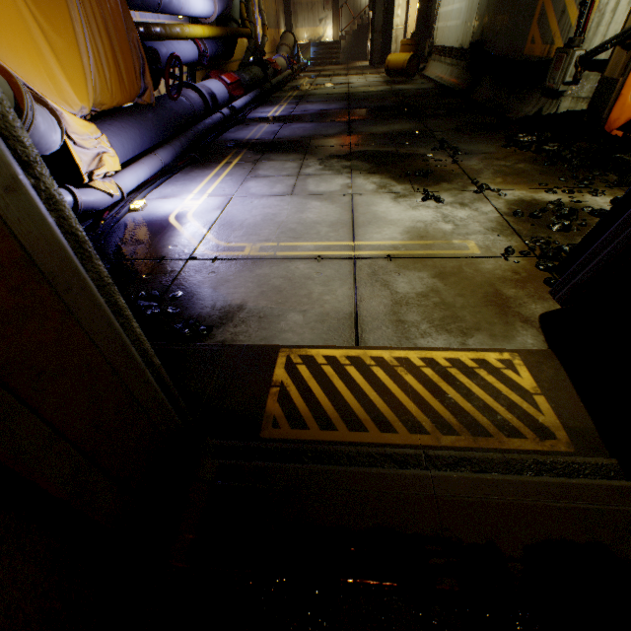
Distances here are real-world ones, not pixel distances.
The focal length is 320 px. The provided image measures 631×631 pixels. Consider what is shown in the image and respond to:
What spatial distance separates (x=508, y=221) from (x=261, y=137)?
5164 mm

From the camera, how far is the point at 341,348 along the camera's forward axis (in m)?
1.93

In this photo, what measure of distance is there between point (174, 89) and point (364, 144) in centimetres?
457

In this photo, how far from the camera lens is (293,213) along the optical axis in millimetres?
3520

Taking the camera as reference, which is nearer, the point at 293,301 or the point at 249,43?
the point at 293,301

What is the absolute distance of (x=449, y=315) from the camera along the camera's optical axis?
2.14 m

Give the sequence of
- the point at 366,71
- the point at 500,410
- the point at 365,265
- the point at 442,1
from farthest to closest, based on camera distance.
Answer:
the point at 366,71 → the point at 442,1 → the point at 365,265 → the point at 500,410

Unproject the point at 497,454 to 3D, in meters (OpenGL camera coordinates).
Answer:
(0.77, -0.59, -1.34)

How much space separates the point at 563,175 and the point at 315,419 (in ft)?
14.9

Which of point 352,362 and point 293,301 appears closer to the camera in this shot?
point 352,362

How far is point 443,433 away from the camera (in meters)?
1.45

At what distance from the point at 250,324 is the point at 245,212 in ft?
6.34

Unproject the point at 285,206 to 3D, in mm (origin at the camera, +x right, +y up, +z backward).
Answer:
(-350, 1269, -3676)

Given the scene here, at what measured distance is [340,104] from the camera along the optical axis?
29.4 ft

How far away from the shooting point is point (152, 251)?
9.93 ft

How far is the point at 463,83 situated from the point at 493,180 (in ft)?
27.4

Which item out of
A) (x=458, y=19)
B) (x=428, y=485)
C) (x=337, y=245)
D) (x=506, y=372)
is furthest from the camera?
(x=458, y=19)

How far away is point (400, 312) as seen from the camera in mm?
2188

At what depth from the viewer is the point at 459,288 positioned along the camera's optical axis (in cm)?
235

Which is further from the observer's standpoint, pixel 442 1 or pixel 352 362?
pixel 442 1

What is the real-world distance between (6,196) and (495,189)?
4.25m

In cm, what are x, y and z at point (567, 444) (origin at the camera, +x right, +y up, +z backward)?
(110, -56, -138)

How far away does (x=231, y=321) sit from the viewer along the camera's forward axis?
86.8 inches
